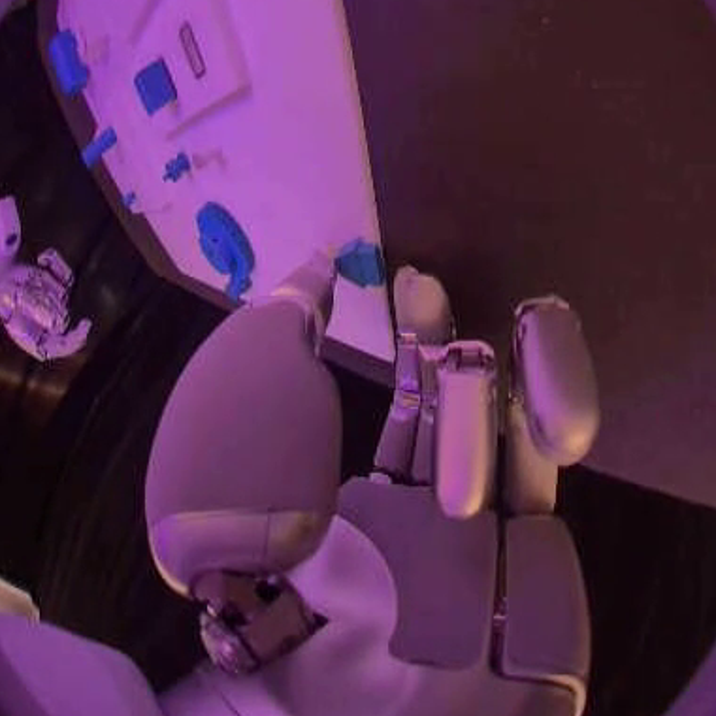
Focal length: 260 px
Subtracting the depth of the spot at (149, 195) from that of the spot at (149, 368) gives six hundred twenty-four millimetres.
Relative to the camera, the spot at (477, 313) sits at a depth of one hundred thirty-four millimetres.
The spot at (244, 89) has a depth from the camera of eighty-two millimetres.
The distance from the spot at (571, 302) to the spot at (149, 195) is three hundred sixty-seven millimetres.
